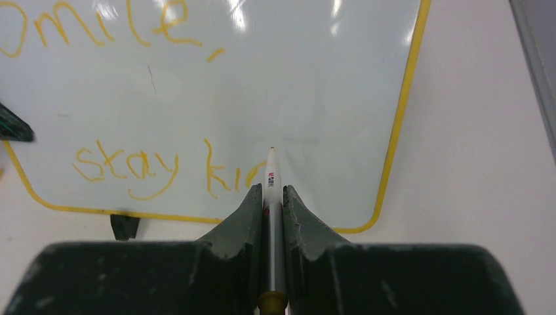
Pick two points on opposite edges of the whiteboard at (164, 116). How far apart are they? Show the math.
Physical size: about 33.3 cm
Edge pixels: (18, 116), (402, 116)
Size in the image = 402 - 18 = 384 px
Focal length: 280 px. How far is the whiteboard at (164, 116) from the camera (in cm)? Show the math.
Depth = focal length * physical size / size in the image = 280 * 33.3 / 384 = 24.3 cm
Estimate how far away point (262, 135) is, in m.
0.240
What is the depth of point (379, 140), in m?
0.232
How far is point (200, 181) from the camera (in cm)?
26.8
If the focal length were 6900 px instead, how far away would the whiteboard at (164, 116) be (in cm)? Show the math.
Depth = focal length * physical size / size in the image = 6900 * 33.3 / 384 = 598.4 cm
